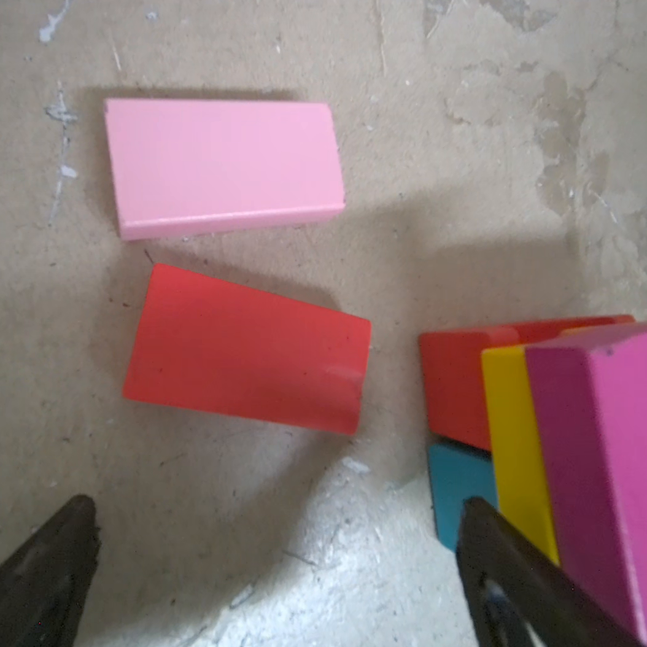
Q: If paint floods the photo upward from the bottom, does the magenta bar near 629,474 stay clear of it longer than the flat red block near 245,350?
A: no
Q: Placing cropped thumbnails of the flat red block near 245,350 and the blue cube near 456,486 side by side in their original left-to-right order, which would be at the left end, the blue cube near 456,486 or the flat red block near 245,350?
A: the flat red block
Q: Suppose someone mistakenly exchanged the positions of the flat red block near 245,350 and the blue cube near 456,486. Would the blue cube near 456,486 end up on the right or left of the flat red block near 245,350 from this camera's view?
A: left
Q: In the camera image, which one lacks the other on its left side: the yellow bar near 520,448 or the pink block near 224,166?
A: the pink block
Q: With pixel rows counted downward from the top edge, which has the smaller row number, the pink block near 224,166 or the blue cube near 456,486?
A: the pink block
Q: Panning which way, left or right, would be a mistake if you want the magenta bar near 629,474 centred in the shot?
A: left
